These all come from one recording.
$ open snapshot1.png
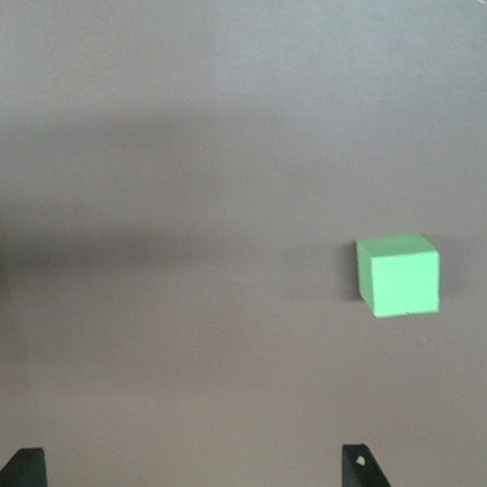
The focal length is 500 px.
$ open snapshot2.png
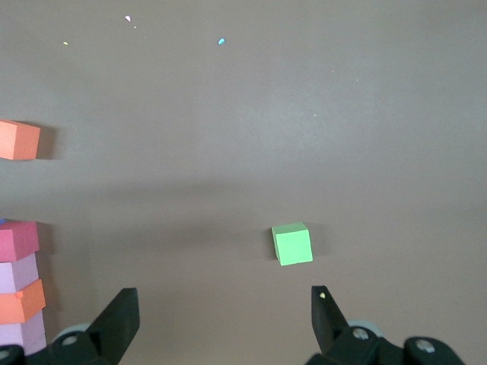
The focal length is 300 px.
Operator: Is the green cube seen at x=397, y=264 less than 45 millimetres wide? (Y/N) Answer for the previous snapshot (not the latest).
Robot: N
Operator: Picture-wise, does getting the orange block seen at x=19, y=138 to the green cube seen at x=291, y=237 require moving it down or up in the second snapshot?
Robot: down
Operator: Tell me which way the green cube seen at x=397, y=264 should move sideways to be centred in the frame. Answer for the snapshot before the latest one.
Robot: left
